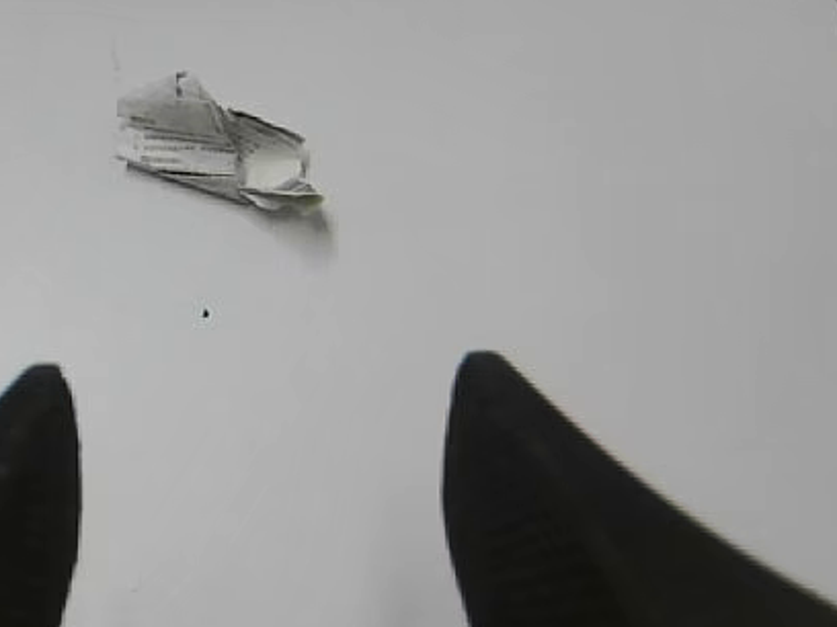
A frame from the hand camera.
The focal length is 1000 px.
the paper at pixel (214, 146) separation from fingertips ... 270 mm
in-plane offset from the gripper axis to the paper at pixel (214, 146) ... 15 mm left, 58 mm down
